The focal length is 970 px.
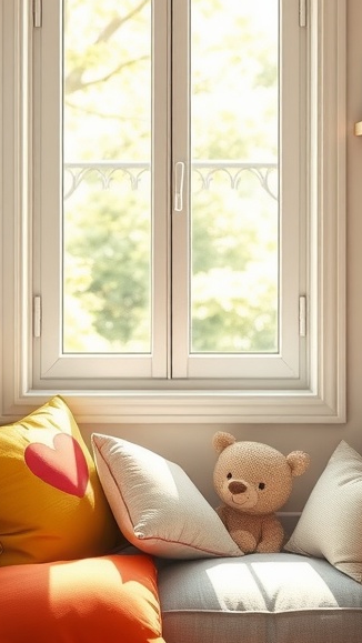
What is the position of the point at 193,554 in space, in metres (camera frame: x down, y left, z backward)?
(0.61, -0.03, -2.62)

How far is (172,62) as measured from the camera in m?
2.89

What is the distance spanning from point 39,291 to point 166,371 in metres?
0.46

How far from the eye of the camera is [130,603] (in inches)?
92.1

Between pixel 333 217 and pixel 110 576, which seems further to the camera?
pixel 333 217

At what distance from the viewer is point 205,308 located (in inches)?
118

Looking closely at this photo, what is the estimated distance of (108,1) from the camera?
114 inches

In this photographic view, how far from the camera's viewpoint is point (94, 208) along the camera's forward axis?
2964 mm

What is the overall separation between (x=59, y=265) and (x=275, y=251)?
662 mm

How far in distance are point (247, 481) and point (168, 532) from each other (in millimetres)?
306

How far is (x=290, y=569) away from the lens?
8.47ft

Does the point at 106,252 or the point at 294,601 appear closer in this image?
the point at 294,601

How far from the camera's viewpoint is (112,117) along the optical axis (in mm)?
2936

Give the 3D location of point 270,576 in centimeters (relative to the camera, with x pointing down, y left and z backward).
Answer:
(65, -23, -254)

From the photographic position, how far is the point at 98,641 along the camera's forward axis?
2.27 m

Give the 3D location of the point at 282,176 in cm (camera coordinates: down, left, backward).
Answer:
(-44, -31, -292)

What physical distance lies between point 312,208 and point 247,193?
8.4 inches

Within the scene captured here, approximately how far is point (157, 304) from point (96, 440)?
1.63 ft

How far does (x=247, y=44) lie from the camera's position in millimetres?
2906

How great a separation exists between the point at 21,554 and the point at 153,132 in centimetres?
125
